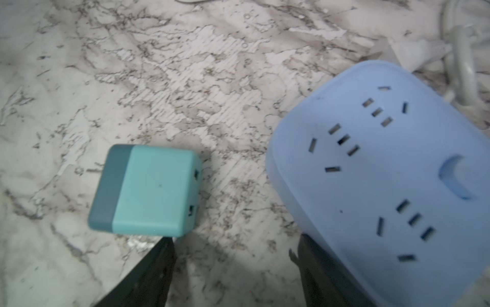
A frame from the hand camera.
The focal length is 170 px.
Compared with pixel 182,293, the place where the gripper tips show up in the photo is higher.
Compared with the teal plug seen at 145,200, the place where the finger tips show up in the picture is lower.
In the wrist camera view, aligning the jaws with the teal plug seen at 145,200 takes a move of 44 mm to the left and 32 mm up.
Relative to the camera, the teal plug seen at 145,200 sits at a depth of 80 mm.
